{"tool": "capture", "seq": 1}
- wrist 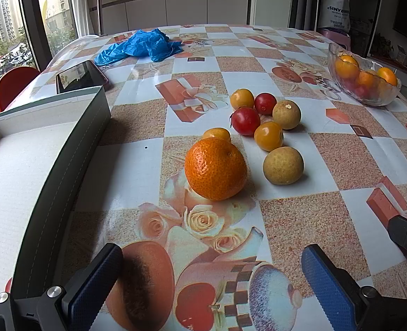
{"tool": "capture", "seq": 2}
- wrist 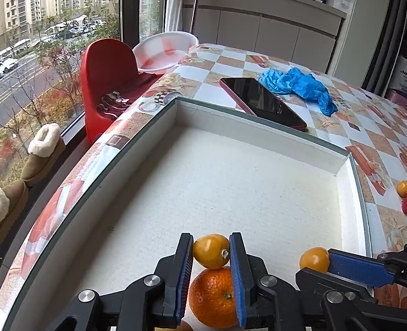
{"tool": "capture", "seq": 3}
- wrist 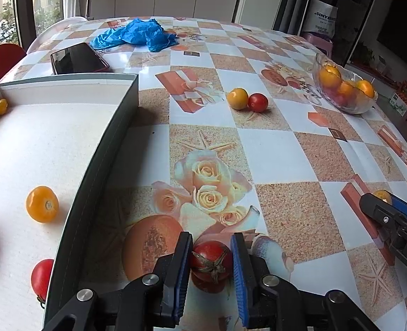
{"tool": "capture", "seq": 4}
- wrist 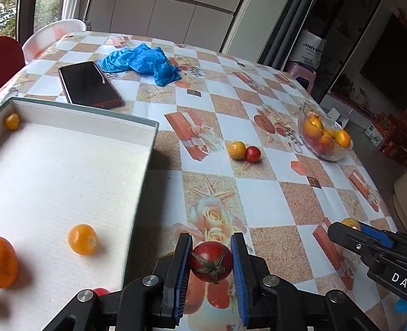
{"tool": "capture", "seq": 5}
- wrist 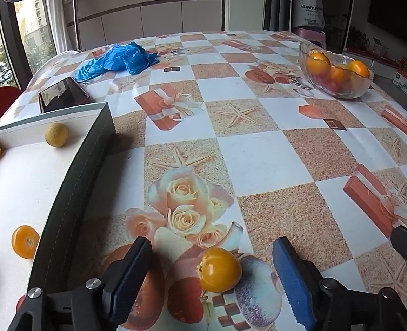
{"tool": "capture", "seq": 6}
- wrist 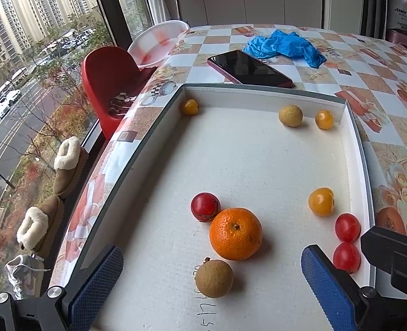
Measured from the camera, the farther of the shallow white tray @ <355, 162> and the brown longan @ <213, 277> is the shallow white tray.
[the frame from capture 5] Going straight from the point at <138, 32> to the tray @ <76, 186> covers 157.1cm.
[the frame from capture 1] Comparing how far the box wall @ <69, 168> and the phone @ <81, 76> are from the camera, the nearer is the box wall.
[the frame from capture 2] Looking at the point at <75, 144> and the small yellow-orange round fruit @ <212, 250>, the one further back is the point at <75, 144>.
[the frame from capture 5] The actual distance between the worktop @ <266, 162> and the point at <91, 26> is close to 164.1cm.
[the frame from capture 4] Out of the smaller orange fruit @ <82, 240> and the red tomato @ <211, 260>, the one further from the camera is the smaller orange fruit.
